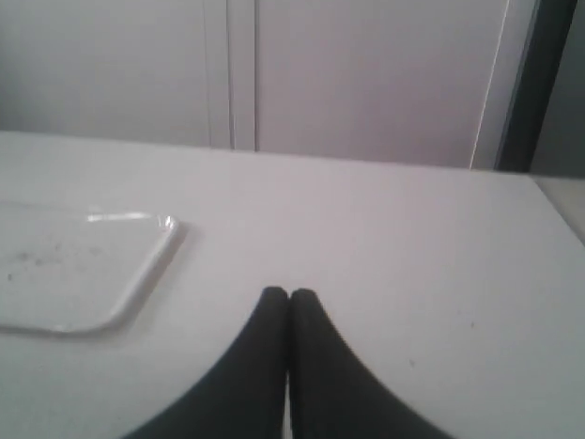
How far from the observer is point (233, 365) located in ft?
0.265

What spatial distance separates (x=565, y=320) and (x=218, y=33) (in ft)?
2.952

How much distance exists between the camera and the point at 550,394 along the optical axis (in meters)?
0.351

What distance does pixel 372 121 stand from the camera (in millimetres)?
1081

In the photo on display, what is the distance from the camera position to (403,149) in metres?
1.106

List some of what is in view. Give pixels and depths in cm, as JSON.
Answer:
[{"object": "tray", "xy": [75, 262], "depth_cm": 46.7}]

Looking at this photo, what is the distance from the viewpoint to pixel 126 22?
106.0 cm

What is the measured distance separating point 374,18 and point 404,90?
0.170 meters

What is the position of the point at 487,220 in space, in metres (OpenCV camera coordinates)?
(0.241, 0.001, 0.578)

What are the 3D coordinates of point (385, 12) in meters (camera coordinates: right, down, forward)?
(0.194, -0.432, 0.958)

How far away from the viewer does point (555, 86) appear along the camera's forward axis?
932 millimetres

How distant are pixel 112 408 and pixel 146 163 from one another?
437 mm

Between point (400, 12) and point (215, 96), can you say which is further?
point (215, 96)

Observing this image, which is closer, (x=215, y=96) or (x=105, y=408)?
(x=105, y=408)

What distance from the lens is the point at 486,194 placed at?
0.641 metres

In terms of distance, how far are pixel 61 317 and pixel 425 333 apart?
0.310 m

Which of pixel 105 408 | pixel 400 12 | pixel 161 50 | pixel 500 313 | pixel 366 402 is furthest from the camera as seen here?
pixel 161 50

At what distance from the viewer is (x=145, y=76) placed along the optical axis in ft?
3.665
